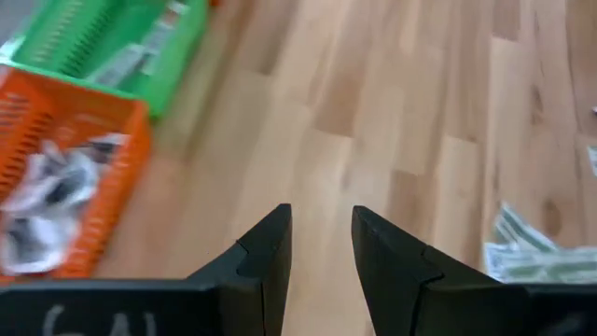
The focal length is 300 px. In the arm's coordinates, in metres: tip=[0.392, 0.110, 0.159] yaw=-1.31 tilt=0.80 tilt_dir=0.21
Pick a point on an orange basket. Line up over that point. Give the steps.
Orange basket: at (52, 110)
Spot straight below the gripper: (305, 273)
Error right in the picture ≈ -0.218 m
Error up in the picture ≈ 0.129 m
Picture right, in the arm's axes = (cos(yaw), sin(yaw)) = (cos(-1.31), sin(-1.31)) = (0.258, -0.966)
Picture up, in the arm's axes = (-sin(yaw), cos(yaw)) = (0.966, 0.258)
Move = error right · picture right + error up · picture up = -0.218 · (0.258, -0.966) + 0.129 · (0.966, 0.258) = (0.068, 0.244) m
Goal = tip + move = (0.392, 0.110) + (0.068, 0.244) = (0.460, 0.354) m
Distance to move = √(0.068² + 0.244²) = 0.253 m
Lined up to begin with (within 0.02 m)? 0.253 ≥ 0.02, so no
